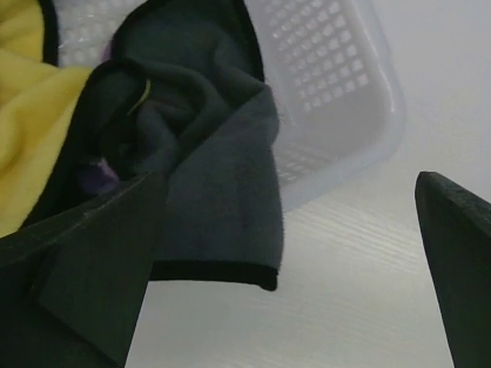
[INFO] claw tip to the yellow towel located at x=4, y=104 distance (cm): 23.8
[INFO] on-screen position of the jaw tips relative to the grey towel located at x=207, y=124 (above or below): below
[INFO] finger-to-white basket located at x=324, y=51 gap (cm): 19.2
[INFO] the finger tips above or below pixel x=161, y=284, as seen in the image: above
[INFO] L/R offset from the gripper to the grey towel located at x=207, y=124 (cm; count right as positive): -6.1
